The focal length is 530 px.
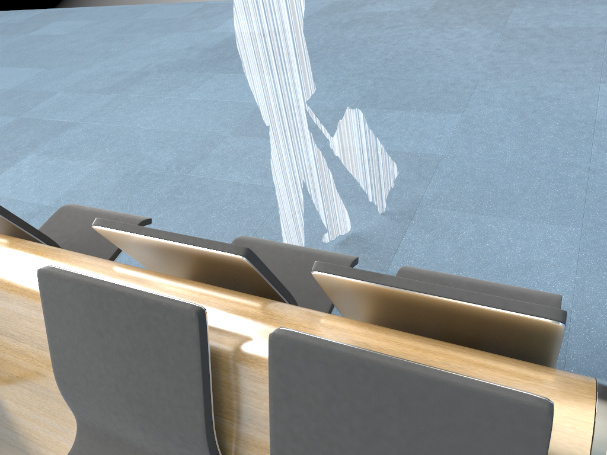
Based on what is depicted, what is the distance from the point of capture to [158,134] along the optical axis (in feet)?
12.5

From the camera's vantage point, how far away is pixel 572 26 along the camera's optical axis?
4.07 m

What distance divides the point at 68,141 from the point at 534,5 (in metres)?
4.04

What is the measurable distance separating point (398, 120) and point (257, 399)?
8.45 ft

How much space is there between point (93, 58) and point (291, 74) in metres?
4.34

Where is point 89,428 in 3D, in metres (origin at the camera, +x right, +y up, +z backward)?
(-0.58, -0.55, -1.43)

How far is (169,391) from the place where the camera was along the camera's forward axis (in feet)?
3.81

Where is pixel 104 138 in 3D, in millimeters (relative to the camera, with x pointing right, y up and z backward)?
(-1485, 662, -3927)

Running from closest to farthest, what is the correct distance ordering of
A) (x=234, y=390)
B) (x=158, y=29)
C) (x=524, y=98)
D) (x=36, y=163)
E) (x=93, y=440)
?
(x=234, y=390), (x=93, y=440), (x=524, y=98), (x=36, y=163), (x=158, y=29)

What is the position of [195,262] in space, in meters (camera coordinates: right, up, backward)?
(-0.28, -0.09, -1.35)

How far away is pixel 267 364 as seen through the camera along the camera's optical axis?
1.10m

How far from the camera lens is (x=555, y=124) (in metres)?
3.02

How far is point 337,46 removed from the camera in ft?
15.1

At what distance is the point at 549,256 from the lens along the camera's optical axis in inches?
87.9

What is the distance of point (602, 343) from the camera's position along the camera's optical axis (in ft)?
6.11

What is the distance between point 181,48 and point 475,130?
133 inches

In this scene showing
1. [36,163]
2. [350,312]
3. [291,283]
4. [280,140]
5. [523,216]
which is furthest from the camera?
[36,163]

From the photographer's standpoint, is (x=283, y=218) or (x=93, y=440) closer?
(x=93, y=440)

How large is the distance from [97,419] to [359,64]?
11.5 feet

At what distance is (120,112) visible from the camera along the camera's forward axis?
427 cm

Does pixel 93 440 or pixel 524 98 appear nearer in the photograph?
pixel 93 440

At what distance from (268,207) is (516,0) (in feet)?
11.1

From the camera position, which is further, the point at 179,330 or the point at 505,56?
the point at 505,56
